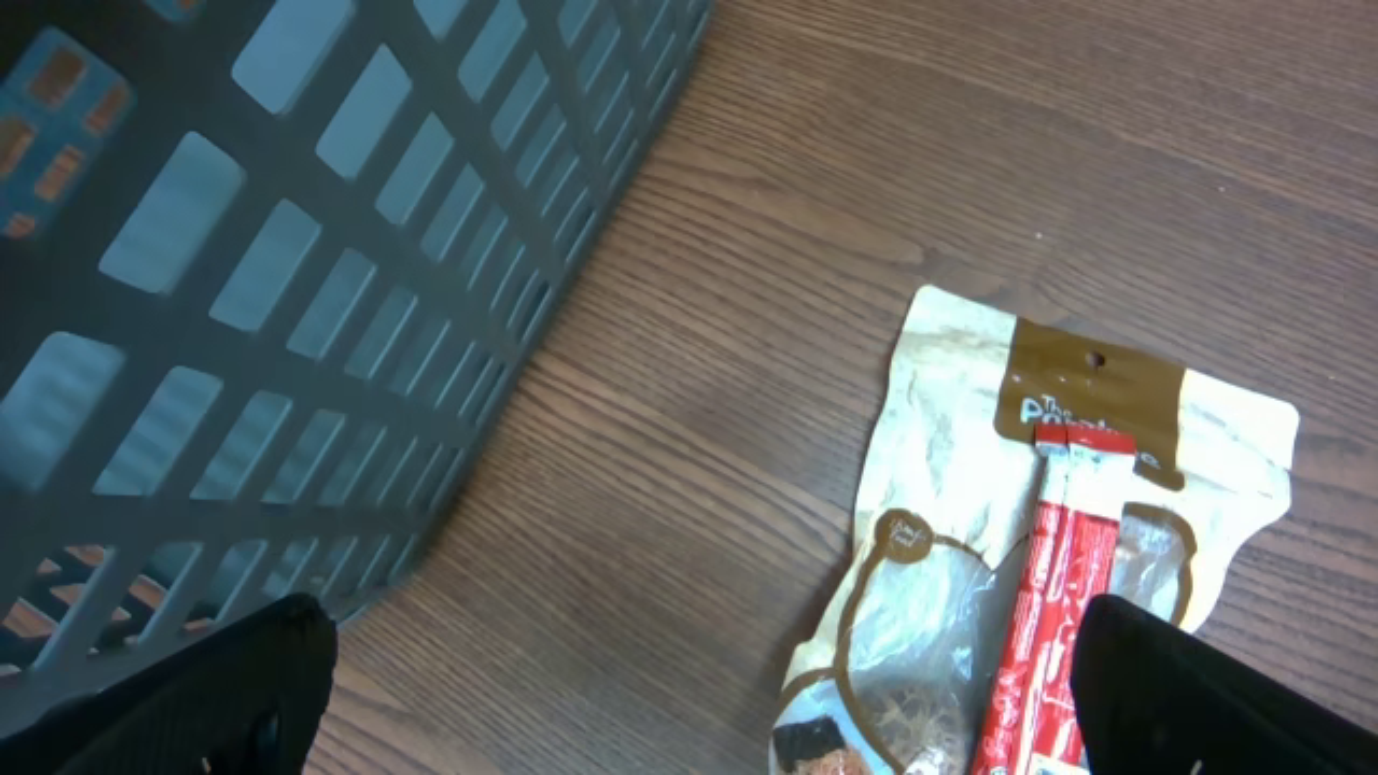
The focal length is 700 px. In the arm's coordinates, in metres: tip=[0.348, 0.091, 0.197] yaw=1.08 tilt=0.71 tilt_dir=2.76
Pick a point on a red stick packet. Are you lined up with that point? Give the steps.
Red stick packet: pixel (1030, 739)
Spot straight below the gripper: (735, 593)
Gap right in the image ≈ 0.101 m
Gap up in the image ≈ -0.046 m
Image right, in the arm's axes = (cos(yaw), sin(yaw)) = (cos(1.08), sin(1.08)) = (0.471, 0.882)
Image up, in the arm's axes = (-sin(yaw), cos(yaw)) = (-0.882, 0.471)
Move = gap right × image right + gap up × image up = 0.101 × (0.471, 0.882) + (-0.046) × (-0.882, 0.471) = (0.088, 0.067) m
New position = tip + move = (0.348, 0.091) + (0.088, 0.067) = (0.436, 0.158) m
Length of the move = √(0.088² + 0.067²) = 0.111 m
Lined up (within 0.02 m)? 0.111 ≥ 0.02, so no
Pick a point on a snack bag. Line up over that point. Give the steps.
Snack bag: pixel (993, 375)
Spot straight below the gripper: (735, 593)
Gap right in the image ≈ 0.109 m
Gap up in the image ≈ 0.088 m
Image right, in the arm's axes = (cos(yaw), sin(yaw)) = (cos(1.08), sin(1.08)) = (0.471, 0.882)
Image up, in the arm's axes = (-sin(yaw), cos(yaw)) = (-0.882, 0.471)
Move = gap right × image right + gap up × image up = 0.109 × (0.471, 0.882) + 0.088 × (-0.882, 0.471) = (-0.026, 0.138) m
New position = tip + move = (0.348, 0.091) + (-0.026, 0.138) = (0.322, 0.229) m
Length of the move = √((-0.026)² + 0.138²) = 0.140 m
Already lined up (within 0.02 m)? 0.140 ≥ 0.02, so no
